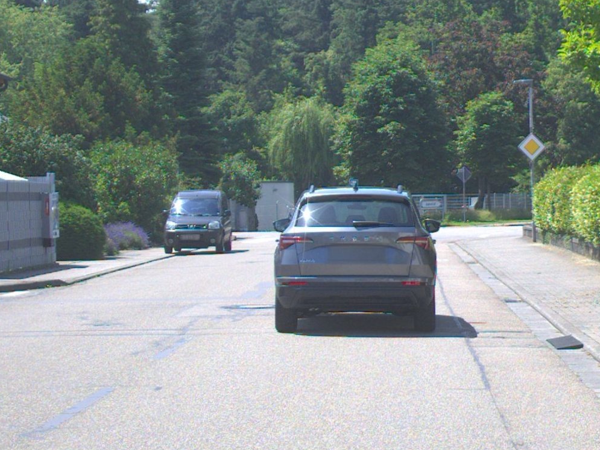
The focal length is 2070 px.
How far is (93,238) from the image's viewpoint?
5238 cm

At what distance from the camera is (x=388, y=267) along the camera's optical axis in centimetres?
2173

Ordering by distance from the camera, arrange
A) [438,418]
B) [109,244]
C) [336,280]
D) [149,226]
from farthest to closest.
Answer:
[149,226]
[109,244]
[336,280]
[438,418]

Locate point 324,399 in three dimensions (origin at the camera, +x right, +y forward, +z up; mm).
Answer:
(177, 15016, -1254)

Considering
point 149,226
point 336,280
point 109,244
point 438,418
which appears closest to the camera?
point 438,418

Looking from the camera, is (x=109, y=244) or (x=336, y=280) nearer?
(x=336, y=280)

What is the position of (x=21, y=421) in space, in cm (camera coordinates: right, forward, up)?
(-183, 1367, -128)

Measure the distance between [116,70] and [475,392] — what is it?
6415cm

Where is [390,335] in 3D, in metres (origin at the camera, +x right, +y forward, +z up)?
(0.96, 21.89, -1.17)

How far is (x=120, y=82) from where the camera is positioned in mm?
78398

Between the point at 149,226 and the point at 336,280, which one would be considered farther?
the point at 149,226

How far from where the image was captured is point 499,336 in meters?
22.0

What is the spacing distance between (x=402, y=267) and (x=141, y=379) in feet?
18.6

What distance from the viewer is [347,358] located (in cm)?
1872

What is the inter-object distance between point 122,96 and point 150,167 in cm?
1173

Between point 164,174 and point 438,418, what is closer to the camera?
point 438,418

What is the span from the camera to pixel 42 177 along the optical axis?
44.9 meters

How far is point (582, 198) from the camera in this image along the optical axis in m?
46.9

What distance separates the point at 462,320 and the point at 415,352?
5182 millimetres

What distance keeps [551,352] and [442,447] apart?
7.40 meters

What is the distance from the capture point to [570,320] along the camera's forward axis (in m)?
24.4

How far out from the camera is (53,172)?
176 feet

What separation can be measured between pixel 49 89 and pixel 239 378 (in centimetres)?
6375
